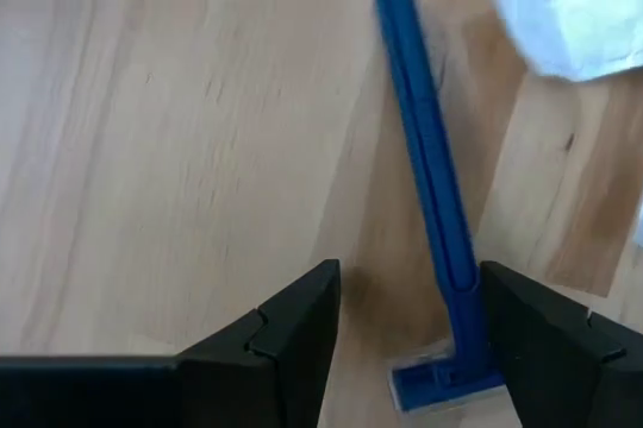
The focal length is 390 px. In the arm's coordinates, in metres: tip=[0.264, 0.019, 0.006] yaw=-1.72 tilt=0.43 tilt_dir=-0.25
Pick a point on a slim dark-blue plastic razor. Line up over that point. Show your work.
Slim dark-blue plastic razor: pixel (431, 203)
Spot straight below the gripper: (410, 284)
Offset right in the image ≈ 0.004 m
Offset up in the image ≈ 0.022 m
Image right, in the arm's axes = (cos(yaw), sin(yaw)) = (cos(-1.72), sin(-1.72)) = (-0.149, -0.989)
Image up, in the arm's axes = (-sin(yaw), cos(yaw)) = (0.989, -0.149)
Move = offset right × image right + offset up × image up = 0.004 × (-0.149, -0.989) + 0.022 × (0.989, -0.149) = (0.021, -0.007) m
Target = tip + move = (0.264, 0.019) + (0.021, -0.007) = (0.285, 0.012) m
Distance to move = √(0.021² + (-0.007)²) = 0.022 m
Lined up to begin with (within 0.02 m)? 0.022 ≥ 0.02, so no
